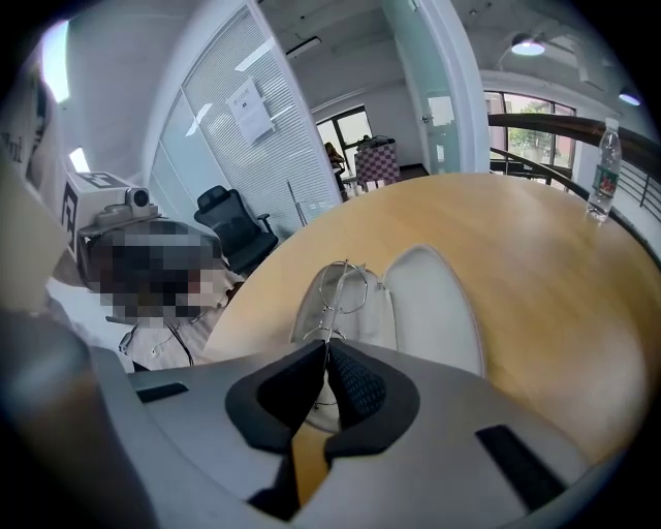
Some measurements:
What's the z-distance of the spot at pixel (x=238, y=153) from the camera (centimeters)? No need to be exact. Approx. 113 cm
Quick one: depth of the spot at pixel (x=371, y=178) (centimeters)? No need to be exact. Approx. 236 cm
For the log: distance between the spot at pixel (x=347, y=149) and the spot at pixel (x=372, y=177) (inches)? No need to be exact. Approx. 73 in
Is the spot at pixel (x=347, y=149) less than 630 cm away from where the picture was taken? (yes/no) Yes
